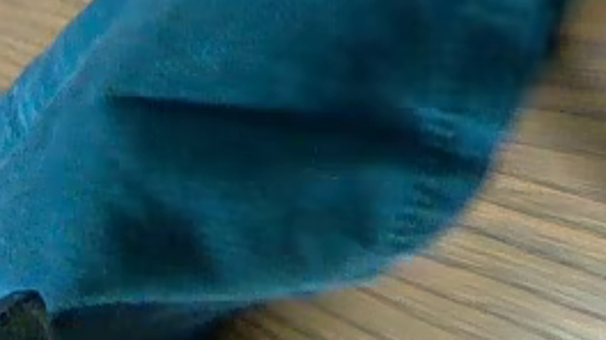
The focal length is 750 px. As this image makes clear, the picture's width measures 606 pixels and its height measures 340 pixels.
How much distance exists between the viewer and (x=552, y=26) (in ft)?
0.388

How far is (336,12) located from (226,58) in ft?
0.079

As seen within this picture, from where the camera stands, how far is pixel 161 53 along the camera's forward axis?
152mm

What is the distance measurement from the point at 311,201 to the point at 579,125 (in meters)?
0.053

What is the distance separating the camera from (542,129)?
4.74 inches

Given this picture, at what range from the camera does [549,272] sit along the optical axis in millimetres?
121

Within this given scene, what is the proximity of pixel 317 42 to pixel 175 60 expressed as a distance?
2.9 centimetres

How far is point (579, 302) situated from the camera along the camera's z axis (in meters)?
0.117

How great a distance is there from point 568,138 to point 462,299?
0.037 m

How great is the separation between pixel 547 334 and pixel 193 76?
81mm

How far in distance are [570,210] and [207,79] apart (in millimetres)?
74

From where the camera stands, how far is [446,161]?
136 mm

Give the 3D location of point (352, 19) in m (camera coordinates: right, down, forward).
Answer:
(0.009, -0.028, 0.139)

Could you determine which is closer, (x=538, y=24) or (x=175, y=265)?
(x=538, y=24)

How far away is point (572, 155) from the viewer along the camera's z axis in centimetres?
11.6

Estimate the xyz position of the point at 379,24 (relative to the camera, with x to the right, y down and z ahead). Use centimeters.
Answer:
(1.4, -2.7, 13.7)

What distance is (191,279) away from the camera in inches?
5.90

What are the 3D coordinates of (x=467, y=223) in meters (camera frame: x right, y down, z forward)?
(0.030, 0.010, 0.135)

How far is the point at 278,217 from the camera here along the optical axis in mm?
146
